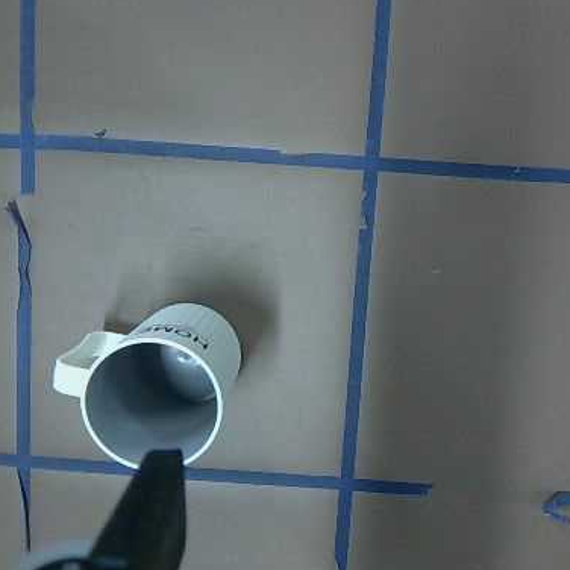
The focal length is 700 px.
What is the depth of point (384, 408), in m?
0.514
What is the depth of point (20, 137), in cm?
49.2
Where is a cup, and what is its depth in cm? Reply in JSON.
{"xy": [150, 387], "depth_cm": 49.8}
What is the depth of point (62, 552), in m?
0.531
